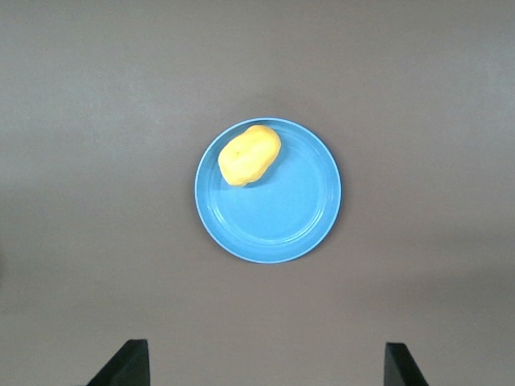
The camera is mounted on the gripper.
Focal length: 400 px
Distance, please: fingertips to the plate near [285, 213]. Answer: 40.3 cm.
